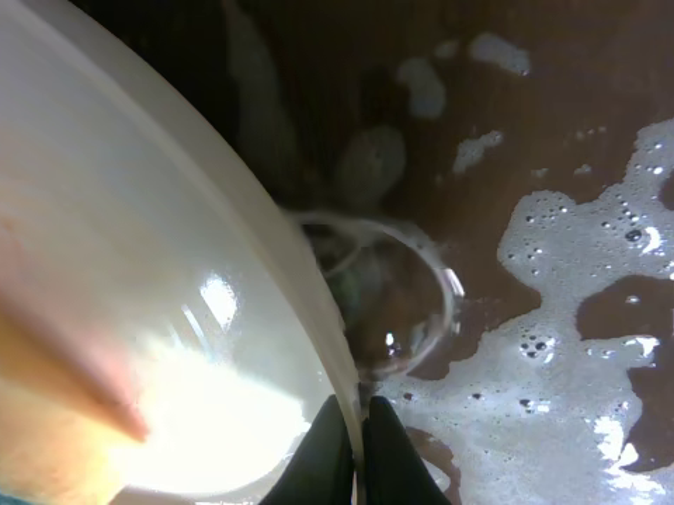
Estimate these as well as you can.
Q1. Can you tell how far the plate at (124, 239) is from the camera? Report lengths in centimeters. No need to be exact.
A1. 9 cm

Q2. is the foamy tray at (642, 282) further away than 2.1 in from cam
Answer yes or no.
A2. yes

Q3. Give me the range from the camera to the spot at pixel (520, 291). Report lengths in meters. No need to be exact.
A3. 0.08 m

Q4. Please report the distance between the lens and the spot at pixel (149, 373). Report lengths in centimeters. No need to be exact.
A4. 11 cm

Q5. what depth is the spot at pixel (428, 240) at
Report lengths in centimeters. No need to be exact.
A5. 8 cm

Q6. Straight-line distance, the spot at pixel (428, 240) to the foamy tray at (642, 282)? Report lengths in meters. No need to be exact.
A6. 0.03 m

